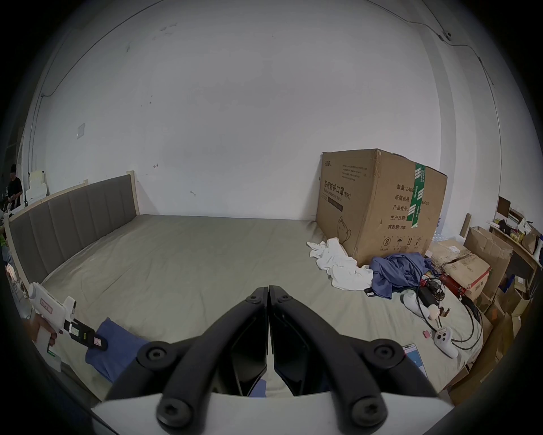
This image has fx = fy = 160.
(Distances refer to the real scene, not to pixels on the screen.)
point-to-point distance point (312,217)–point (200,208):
85 cm
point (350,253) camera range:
63 cm
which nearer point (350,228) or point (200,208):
Point (350,228)
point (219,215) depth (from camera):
116 cm
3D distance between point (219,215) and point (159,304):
84 cm
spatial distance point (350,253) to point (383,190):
30 cm
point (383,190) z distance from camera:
49 cm
